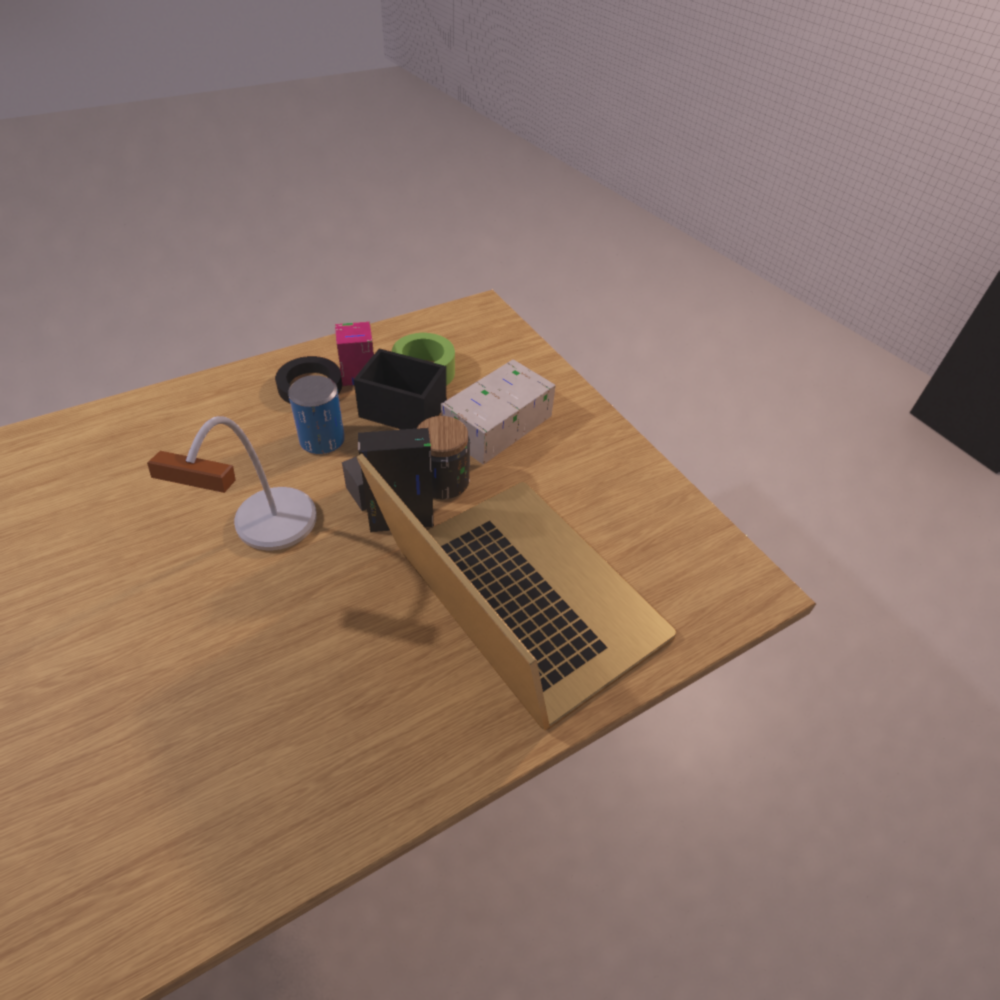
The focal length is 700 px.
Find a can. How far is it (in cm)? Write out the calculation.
Location: (317, 414)
Endpoints: (309, 376), (325, 453)
Size in the image = √((325 − 309)² + (453 − 376)²) = 79 px
Actual size ≈ 12.3 cm
Distance = focal length × actual size / size in the image = 700 × 12.3 / 79 = 109.0 cm
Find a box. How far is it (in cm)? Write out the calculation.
Location: (501, 408)
Endpoints: (482, 378), (523, 435)
Size in the image = √((523 − 482)² + (435 − 378)²) = 70 px
Actual size ≈ 11.7 cm
Distance = focal length × actual size / size in the image = 700 × 11.7 / 70 = 117.0 cm
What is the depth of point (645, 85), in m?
3.445
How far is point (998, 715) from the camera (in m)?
1.888
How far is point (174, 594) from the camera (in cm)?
95.4
